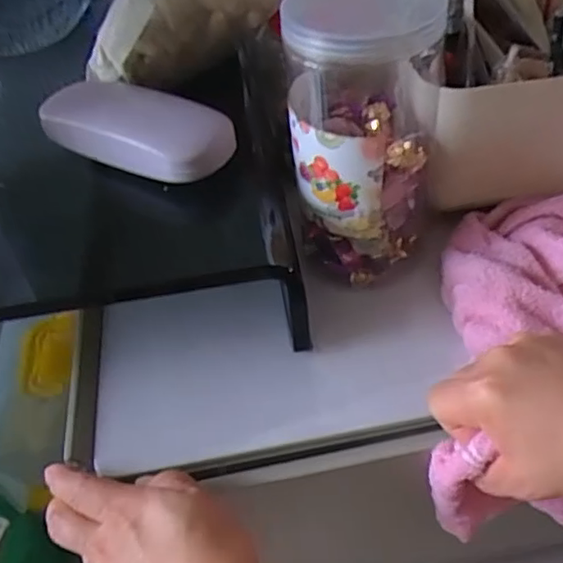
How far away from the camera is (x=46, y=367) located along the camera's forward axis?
23.66 inches

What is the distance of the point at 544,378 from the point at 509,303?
8.1cm

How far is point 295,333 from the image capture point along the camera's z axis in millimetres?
418

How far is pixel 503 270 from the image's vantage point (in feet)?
1.346

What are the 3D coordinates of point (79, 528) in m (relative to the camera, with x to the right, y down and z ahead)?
(-0.110, 0.135, 0.342)

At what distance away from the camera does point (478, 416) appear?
1.095 ft

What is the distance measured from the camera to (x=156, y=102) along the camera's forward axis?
0.439 m

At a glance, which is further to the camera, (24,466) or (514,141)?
(24,466)

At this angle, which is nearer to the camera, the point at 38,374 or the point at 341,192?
the point at 341,192

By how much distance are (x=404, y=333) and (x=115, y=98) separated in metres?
0.267

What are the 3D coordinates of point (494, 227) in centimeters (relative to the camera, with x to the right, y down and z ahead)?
(15.9, -4.0, 46.2)

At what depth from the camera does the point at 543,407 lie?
31.5 centimetres

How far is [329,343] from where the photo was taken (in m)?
0.440

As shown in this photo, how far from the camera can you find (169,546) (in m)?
0.306

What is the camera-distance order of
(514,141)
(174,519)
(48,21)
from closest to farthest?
1. (174,519)
2. (514,141)
3. (48,21)

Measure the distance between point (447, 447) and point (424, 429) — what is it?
1.02 inches

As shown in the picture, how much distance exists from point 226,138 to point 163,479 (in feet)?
0.724

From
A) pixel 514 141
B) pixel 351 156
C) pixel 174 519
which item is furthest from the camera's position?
pixel 514 141

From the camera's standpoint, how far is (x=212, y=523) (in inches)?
12.37

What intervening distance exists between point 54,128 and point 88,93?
0.116ft

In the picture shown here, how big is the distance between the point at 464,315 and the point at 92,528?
260mm

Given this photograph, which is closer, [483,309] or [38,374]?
[483,309]

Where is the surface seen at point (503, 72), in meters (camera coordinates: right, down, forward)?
(0.145, -0.137, 0.404)
